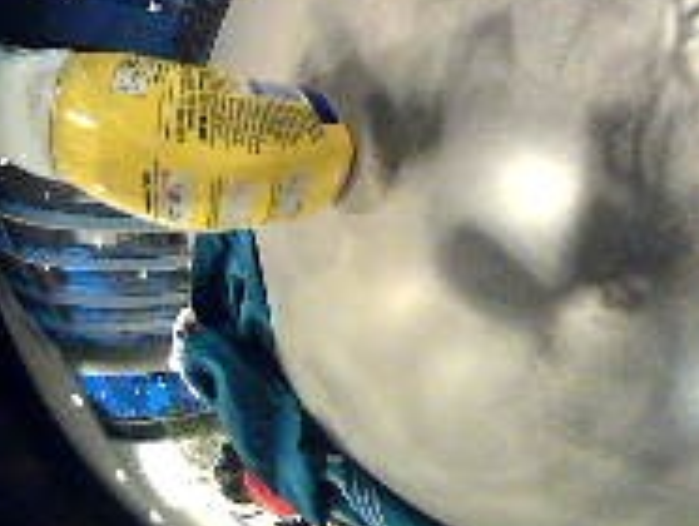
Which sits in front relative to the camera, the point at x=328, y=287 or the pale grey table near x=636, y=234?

pale grey table near x=636, y=234

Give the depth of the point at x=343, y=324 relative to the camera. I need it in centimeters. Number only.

19.4

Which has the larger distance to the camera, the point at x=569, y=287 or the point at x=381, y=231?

point at x=381, y=231

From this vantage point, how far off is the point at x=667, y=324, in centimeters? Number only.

5.4

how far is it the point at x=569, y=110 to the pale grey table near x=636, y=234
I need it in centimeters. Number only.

4.5

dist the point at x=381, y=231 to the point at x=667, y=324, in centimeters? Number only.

12.4

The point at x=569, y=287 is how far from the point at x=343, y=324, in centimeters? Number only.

14.0

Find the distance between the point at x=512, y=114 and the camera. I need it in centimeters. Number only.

7.4

